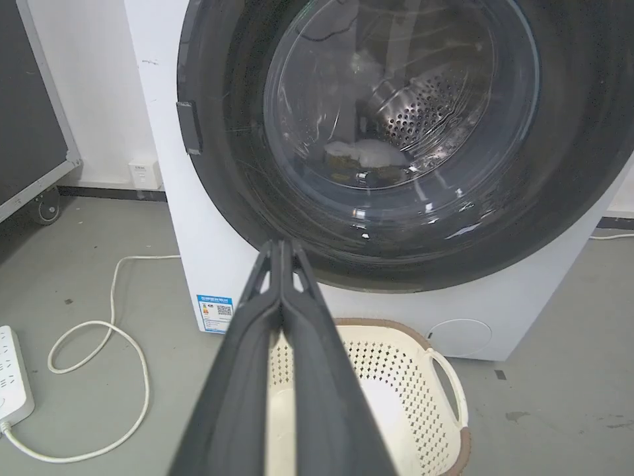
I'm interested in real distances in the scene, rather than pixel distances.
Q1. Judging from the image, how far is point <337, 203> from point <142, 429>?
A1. Approx. 50.8cm

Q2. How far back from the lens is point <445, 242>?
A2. Approx. 44.2cm

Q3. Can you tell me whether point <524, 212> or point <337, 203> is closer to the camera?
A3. Point <524, 212>

